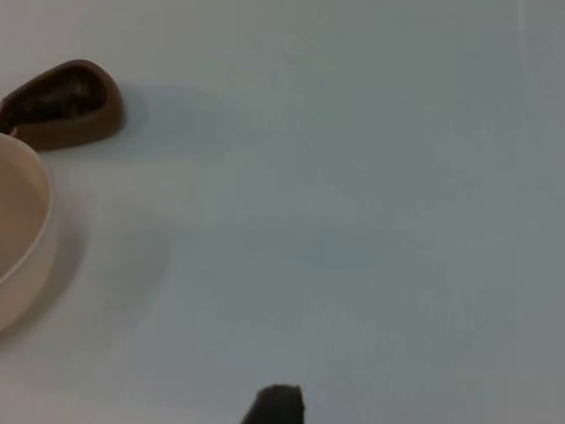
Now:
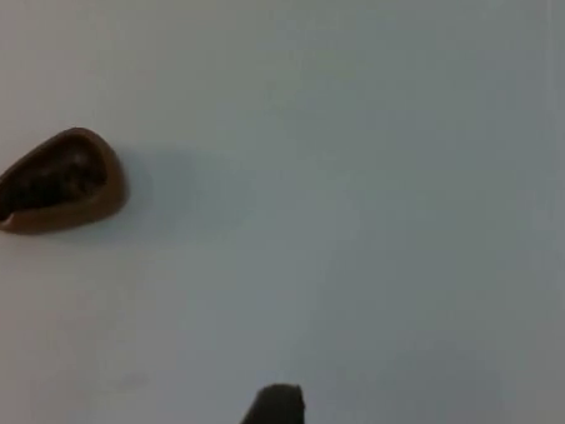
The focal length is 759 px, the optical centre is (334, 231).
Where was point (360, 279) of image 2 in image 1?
[345, 188]
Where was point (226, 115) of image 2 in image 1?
[220, 58]
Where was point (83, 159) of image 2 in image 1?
[83, 89]
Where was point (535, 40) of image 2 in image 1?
[508, 0]
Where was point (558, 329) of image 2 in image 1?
[531, 226]
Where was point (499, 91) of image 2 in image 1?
[475, 40]
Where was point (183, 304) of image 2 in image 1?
[176, 208]
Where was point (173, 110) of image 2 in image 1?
[169, 54]
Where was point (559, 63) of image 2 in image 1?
[530, 17]
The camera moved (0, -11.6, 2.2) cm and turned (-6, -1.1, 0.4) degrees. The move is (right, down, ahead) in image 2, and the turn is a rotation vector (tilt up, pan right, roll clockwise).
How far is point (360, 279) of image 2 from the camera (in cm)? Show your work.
In image 1: (345, 188)
Lens distortion: small
With the camera's turn undone = (345, 188) rotated by (6, 1.1, -0.4) degrees = (359, 107)
Shift in y = 107 − 279 = -172 px
Pixels from centre = 107 − 231 = -124 px
Depth = (focal length × move down − pixels from centre × move ahead) / shift = (759 × (-11.6) − (-124) × 2.2) / (-172) = (-8804.4 − (-272.8)) / (-172) = -8531.6 / (-172) = 49.6 cm
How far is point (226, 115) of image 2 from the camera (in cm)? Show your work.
In image 1: (220, 58)
Lens distortion: small
With the camera's turn undone = (220, 58) rotated by (6, 1.1, -0.4) degrees = (230, -27)
Shift in y = -27 − 115 = -142 px
Pixels from centre = -27 − 231 = -258 px
Depth = (focal length × move down − pixels from centre × move ahead) / shift = (759 × (-11.6) − (-258) × 2.2) / (-142) = (-8804.4 − (-567.6)) / (-142) = -8236.8 / (-142) = 58.0 cm
